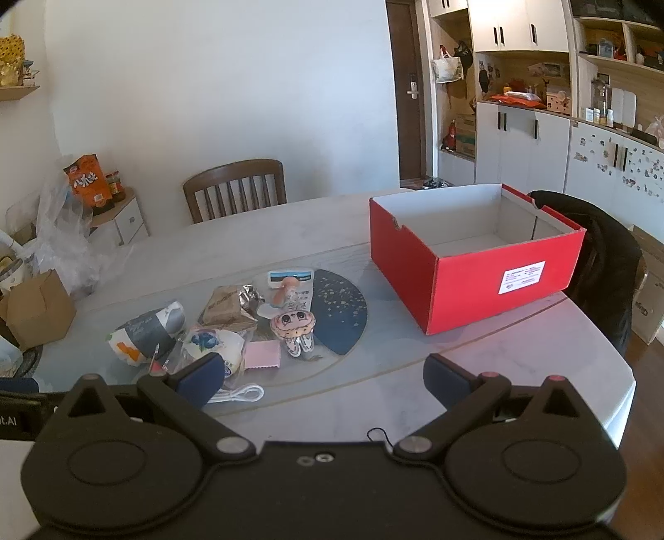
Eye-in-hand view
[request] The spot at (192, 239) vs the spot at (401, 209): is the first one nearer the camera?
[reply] No
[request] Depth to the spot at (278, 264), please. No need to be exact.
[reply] ~54 centimetres
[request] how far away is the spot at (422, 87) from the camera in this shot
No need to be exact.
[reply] ~263 centimetres
